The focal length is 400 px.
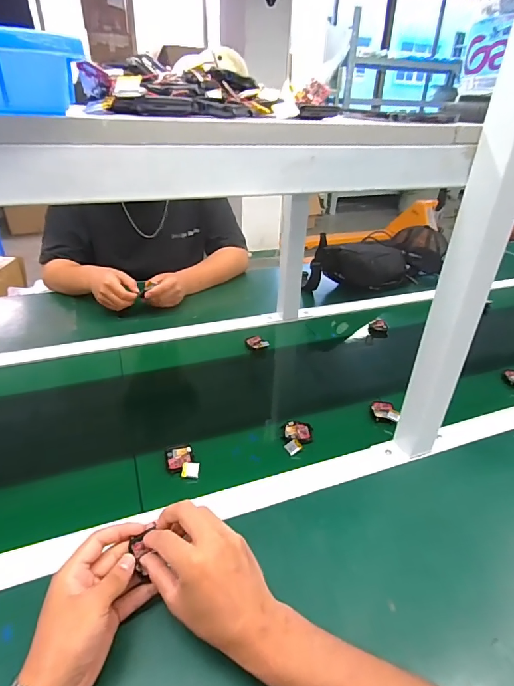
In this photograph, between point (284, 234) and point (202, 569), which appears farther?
point (284, 234)

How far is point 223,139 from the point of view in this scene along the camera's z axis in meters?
0.304

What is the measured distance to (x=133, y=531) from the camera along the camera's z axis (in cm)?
38.0

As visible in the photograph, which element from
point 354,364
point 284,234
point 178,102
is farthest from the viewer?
point 354,364

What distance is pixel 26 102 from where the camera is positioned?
0.252 m

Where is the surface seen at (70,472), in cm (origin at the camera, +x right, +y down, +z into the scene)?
(-53.3, 37.0, 113.4)

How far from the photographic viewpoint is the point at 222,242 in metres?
1.051

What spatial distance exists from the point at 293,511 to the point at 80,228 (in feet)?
2.749

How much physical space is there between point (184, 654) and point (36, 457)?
901 millimetres

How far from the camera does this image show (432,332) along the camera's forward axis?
48.4cm

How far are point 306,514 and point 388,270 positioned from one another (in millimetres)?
718

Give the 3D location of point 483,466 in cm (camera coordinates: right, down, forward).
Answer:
(32.6, 17.8, 56.9)

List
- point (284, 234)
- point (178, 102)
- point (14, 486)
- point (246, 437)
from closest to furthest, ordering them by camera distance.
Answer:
point (178, 102), point (246, 437), point (284, 234), point (14, 486)

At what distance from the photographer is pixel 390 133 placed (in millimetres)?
370

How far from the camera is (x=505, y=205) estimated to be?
38.5 centimetres

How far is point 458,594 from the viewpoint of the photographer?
41.3 cm

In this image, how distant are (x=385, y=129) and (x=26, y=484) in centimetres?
117.7

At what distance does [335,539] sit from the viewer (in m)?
0.462

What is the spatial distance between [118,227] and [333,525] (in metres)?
0.858

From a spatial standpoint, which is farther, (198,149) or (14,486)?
(14,486)

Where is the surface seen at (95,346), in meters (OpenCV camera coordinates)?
(-0.333, 0.008, 0.815)

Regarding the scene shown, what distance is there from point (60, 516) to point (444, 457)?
104.1cm

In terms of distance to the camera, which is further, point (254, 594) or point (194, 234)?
point (194, 234)
